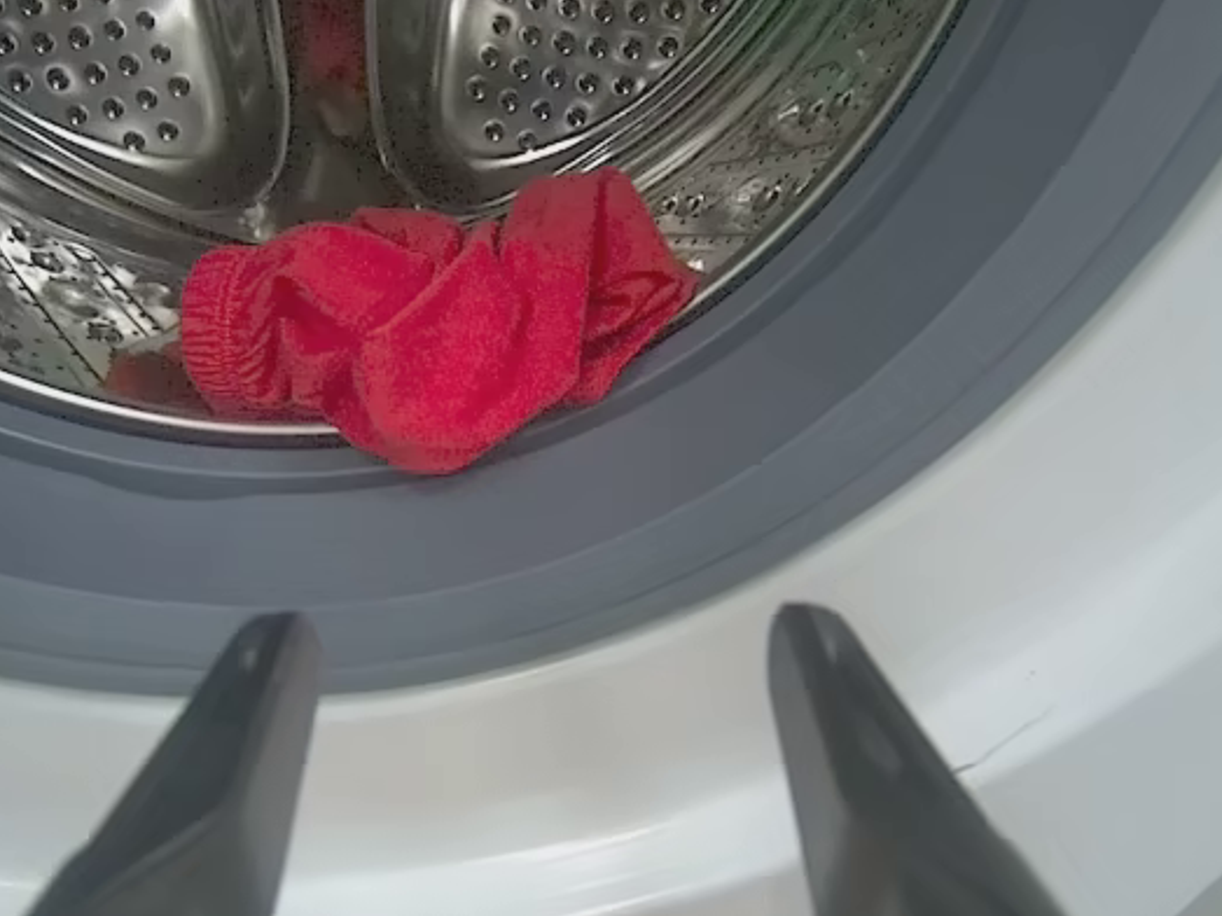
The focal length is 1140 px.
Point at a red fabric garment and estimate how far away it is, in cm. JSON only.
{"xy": [417, 328], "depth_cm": 24.0}
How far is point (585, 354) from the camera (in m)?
0.261
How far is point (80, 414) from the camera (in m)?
0.268
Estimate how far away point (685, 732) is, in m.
0.265
